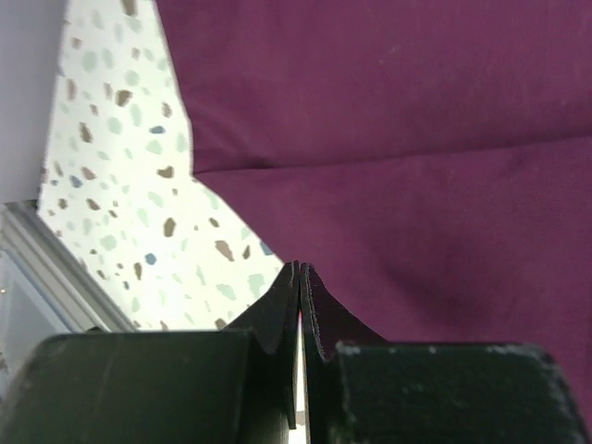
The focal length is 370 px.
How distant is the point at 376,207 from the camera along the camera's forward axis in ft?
0.666

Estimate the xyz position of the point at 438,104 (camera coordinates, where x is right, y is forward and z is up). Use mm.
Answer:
(67, 180, 61)

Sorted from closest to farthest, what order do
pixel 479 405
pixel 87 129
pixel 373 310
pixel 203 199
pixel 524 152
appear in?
1. pixel 479 405
2. pixel 524 152
3. pixel 373 310
4. pixel 203 199
5. pixel 87 129

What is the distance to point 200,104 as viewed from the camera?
252 millimetres

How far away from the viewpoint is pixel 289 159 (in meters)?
0.231

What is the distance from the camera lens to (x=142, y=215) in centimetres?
32.4

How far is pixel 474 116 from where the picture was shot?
0.174m

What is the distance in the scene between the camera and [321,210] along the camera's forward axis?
22.0 centimetres

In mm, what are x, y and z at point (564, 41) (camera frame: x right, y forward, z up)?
(109, 150, 78)

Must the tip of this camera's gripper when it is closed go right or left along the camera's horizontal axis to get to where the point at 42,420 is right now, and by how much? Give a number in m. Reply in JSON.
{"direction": "left", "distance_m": 0.020}

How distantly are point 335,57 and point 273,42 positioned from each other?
4.3cm

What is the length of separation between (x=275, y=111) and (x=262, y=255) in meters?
0.101

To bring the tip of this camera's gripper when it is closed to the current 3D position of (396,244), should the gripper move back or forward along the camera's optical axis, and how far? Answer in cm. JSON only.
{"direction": "forward", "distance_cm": 5.3}

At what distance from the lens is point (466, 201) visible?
180 mm

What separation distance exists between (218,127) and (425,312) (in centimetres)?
17.8

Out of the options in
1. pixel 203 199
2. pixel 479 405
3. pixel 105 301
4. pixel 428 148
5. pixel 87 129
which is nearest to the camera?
pixel 479 405

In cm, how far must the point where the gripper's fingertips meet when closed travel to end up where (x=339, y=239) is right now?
7.4

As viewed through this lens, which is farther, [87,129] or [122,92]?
[87,129]

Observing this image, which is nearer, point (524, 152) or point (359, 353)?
point (359, 353)

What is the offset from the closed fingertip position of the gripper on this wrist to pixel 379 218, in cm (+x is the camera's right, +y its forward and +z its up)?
(4.4, 5.4, 2.3)

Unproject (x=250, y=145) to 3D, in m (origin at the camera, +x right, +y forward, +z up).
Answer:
(-0.035, 0.243, 0.055)

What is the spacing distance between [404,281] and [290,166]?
0.321ft

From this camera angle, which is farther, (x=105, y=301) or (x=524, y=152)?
(x=105, y=301)

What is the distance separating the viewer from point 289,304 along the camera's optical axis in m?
0.097

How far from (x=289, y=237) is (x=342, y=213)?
4.2 cm

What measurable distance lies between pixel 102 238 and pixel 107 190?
5.6 cm

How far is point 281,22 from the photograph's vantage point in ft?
0.695
